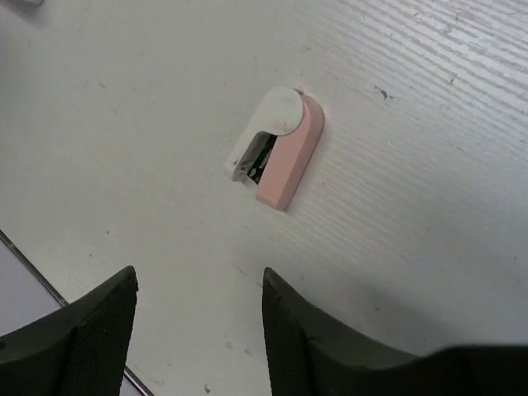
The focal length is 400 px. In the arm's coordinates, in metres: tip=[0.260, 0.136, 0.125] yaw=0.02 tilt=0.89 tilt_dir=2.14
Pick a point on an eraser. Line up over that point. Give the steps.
Eraser: pixel (276, 147)
Where the gripper would land: (305, 233)
Gap right in the picture ≈ -0.009 m
Gap up in the picture ≈ 0.051 m
Picture right, in the arm's axes = (cos(yaw), sin(yaw)) = (cos(0.02), sin(0.02)) = (1.000, 0.020)
Picture up, in the arm's axes = (-sin(yaw), cos(yaw)) = (-0.020, 1.000)
Move = gap right * picture right + gap up * picture up = -0.009 * (1.000, 0.020) + 0.051 * (-0.020, 1.000) = (-0.010, 0.051) m
Goal = tip + move = (0.260, 0.136) + (-0.010, 0.051) = (0.250, 0.187) m
Distance to move = sqrt((-0.010)^2 + 0.051^2) = 0.052 m
Lined up before the move (within 0.02 m)? 0.052 >= 0.02, so no
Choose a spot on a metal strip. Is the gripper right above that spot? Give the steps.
Metal strip: pixel (35, 272)
Where the gripper would land: (305, 233)
Gap right in the picture ≈ -0.295 m
Gap up in the picture ≈ -0.072 m
Picture right, in the arm's axes = (cos(yaw), sin(yaw)) = (cos(0.02), sin(0.02)) = (1.000, 0.020)
Picture up, in the arm's axes = (-sin(yaw), cos(yaw)) = (-0.020, 1.000)
Move = gap right * picture right + gap up * picture up = -0.295 * (1.000, 0.020) + (-0.072) * (-0.020, 1.000) = (-0.294, -0.078) m
Goal = tip + move = (0.260, 0.136) + (-0.294, -0.078) = (-0.034, 0.058) m
Distance to move = sqrt((-0.294)^2 + (-0.078)^2) = 0.304 m
Lined up (within 0.02 m)? 0.304 >= 0.02, so no
